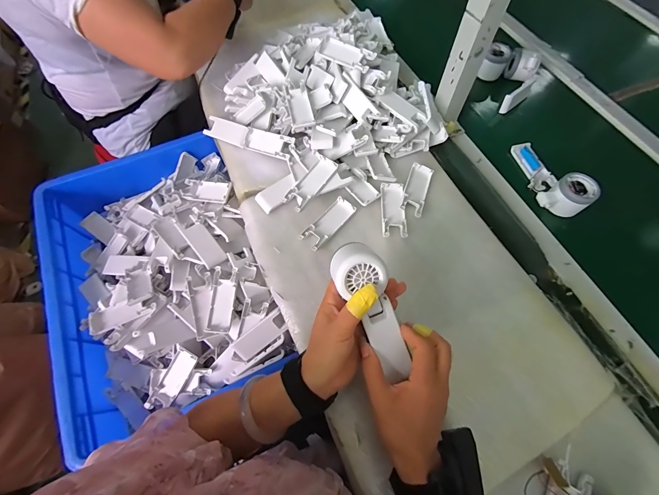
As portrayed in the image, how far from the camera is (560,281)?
0.46m

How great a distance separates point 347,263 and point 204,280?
0.970ft

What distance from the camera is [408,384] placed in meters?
0.30

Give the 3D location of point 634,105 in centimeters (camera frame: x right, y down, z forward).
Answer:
(82.8, -38.6, 79.9)

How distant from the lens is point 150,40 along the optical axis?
0.49m

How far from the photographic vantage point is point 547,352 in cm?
39.8

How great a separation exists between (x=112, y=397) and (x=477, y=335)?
604 mm

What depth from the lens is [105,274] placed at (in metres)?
0.57

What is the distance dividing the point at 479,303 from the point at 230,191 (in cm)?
45.3

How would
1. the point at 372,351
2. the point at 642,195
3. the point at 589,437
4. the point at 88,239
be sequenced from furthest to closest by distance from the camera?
the point at 88,239 → the point at 642,195 → the point at 589,437 → the point at 372,351

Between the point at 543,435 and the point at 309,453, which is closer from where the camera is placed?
the point at 543,435

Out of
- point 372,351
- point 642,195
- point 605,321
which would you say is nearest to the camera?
point 372,351

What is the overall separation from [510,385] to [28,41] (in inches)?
38.82

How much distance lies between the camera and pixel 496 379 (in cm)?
38.8

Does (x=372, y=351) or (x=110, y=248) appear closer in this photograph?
(x=372, y=351)

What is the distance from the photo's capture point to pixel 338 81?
20.31 inches

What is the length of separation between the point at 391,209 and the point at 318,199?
0.13m

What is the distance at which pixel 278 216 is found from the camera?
498 millimetres

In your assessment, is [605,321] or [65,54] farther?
[65,54]

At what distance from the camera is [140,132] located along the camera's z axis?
72.6 centimetres

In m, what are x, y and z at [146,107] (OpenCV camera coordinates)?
(-0.430, -0.328, 0.701)

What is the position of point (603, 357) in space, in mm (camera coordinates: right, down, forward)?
(378, 151, 410)

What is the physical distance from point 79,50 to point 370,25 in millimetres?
606
